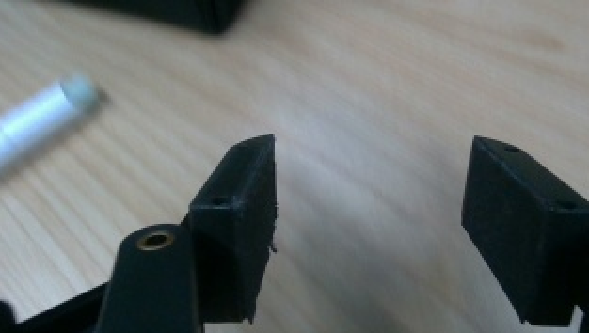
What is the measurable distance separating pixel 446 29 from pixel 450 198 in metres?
0.074

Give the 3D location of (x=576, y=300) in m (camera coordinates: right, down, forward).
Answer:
(0.051, 0.024, 0.070)

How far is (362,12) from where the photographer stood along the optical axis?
165mm

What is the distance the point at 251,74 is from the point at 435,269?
9.3 centimetres

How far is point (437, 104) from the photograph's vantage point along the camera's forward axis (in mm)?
139

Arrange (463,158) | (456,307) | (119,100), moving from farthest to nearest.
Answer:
1. (119,100)
2. (463,158)
3. (456,307)

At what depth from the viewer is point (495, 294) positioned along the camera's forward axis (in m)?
0.108

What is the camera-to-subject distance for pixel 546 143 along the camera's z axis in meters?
0.128

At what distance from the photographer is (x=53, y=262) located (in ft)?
0.408

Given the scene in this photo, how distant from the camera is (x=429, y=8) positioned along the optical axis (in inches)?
6.41

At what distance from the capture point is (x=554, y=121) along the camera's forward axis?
132mm

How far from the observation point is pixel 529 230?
0.071 m

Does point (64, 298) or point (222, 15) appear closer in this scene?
point (64, 298)

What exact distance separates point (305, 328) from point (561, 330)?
67 millimetres

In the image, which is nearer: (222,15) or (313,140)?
(313,140)

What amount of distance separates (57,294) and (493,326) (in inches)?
4.67

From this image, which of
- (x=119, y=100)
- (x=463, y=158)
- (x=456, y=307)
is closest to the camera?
(x=456, y=307)

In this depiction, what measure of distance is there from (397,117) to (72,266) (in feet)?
0.360

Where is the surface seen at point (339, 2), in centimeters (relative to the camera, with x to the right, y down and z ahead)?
(1.9, -6.9, 16.8)

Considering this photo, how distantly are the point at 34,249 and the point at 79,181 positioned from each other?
0.023 metres

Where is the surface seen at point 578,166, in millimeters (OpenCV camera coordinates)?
(92, 0, 123)

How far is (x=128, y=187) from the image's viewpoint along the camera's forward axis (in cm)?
13.4

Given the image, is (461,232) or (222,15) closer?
(461,232)
